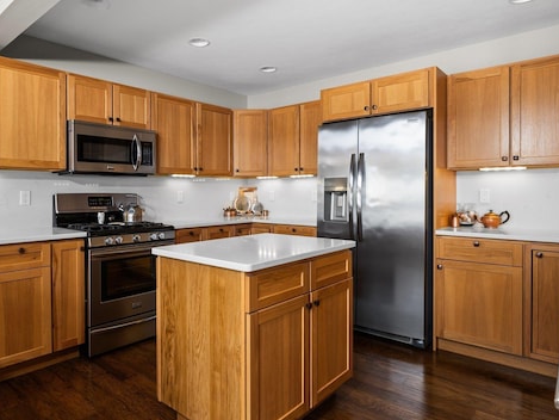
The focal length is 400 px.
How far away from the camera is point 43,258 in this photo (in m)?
2.70

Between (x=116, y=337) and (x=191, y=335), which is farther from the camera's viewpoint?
(x=116, y=337)

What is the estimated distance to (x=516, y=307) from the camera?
3.01 metres

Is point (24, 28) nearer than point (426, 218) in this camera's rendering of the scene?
Yes

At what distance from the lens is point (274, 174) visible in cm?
468

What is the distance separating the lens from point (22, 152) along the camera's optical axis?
2.78 m

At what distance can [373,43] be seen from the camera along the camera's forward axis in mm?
3471

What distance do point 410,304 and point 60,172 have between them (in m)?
3.09

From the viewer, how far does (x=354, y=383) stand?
8.72 ft

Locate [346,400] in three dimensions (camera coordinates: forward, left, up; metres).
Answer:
(2.44, -0.39, -1.12)

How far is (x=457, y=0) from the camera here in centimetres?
273

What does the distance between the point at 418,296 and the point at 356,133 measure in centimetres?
147

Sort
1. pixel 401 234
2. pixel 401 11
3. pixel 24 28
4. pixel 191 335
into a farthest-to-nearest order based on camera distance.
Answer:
pixel 401 234
pixel 401 11
pixel 24 28
pixel 191 335

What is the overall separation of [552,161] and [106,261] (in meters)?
3.41

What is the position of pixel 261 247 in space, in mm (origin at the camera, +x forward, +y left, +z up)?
(2196, 104, -204)

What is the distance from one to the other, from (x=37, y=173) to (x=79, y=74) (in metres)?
0.92

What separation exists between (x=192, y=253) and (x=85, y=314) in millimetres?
1568

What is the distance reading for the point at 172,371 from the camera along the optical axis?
6.83 feet

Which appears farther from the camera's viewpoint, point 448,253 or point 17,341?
point 448,253

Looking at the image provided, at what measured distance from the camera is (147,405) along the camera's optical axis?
233cm

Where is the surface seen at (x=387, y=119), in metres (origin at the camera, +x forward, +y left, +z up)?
(3.43, -0.90, 0.76)

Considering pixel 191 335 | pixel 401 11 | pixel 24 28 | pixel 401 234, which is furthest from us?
pixel 401 234

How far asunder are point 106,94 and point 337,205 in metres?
2.30
